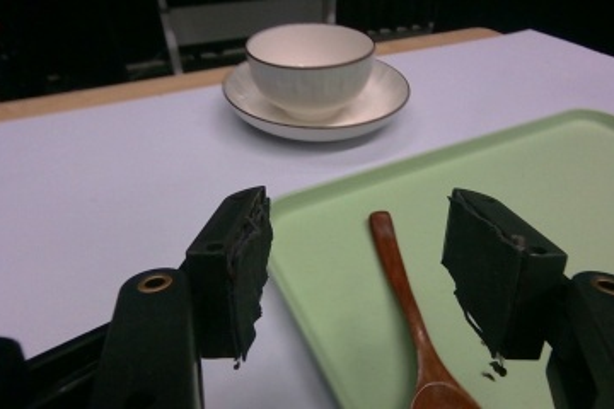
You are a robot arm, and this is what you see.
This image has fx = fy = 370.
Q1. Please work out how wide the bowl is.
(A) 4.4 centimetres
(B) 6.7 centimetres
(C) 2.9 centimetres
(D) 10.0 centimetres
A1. D

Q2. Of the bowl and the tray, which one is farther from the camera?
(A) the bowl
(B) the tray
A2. A

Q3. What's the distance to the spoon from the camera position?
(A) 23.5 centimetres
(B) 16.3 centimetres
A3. B

